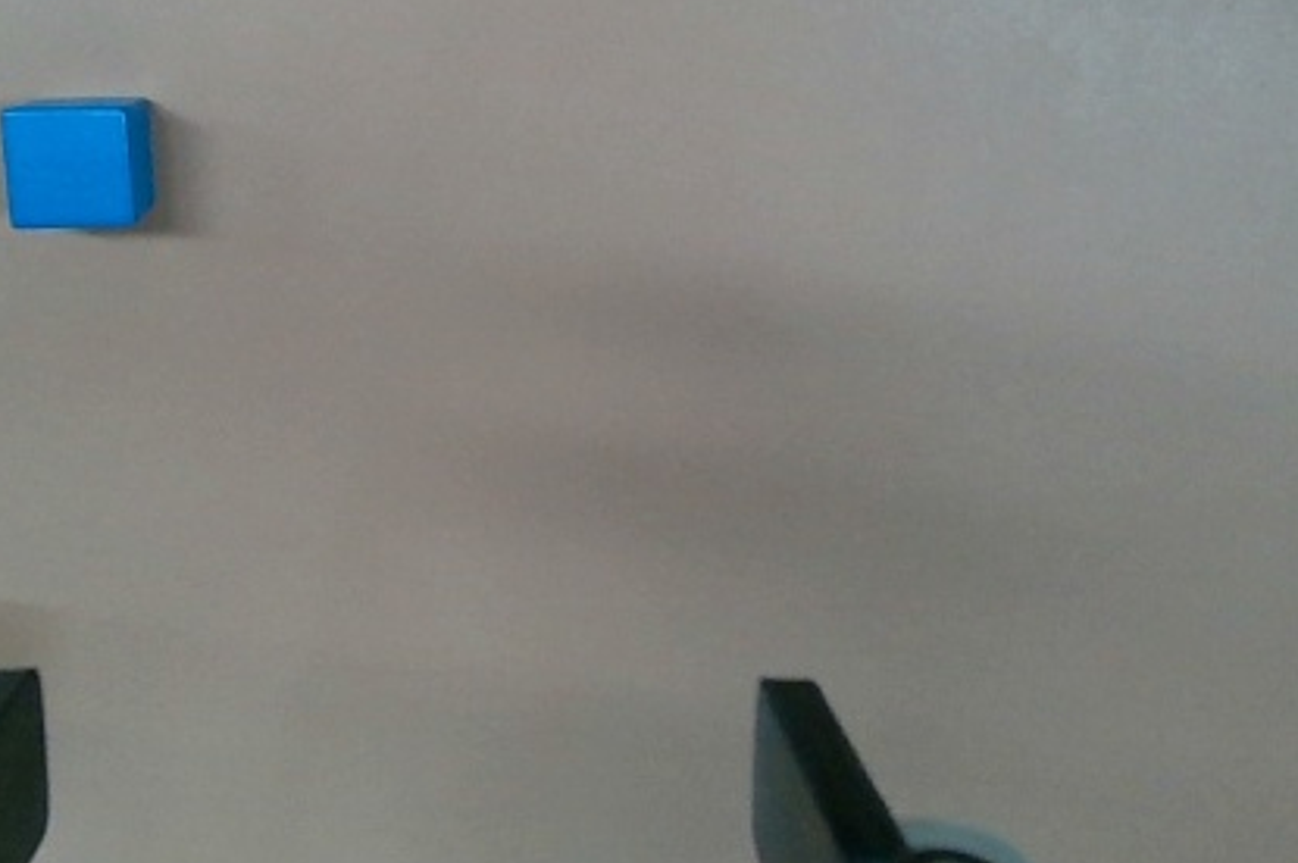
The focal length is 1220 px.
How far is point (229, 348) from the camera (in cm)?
55.8
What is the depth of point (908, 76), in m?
0.556
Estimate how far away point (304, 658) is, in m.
0.598
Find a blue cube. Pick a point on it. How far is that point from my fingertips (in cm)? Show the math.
Where the fingertips would meet: at (413, 708), depth ≈ 16.4 cm
Blue cube: at (76, 161), depth ≈ 48.4 cm
Ahead = object depth - fingertip depth = 48.4 - 16.4 = 32.0 cm
Right of the fingertips ≈ -15.6 cm
Down from the fingertips ≈ -10.2 cm
Distance = √(ahead² + right² + down²) = √(32.0² + (-15.6)² + (-10.2)²) = 37.0 cm
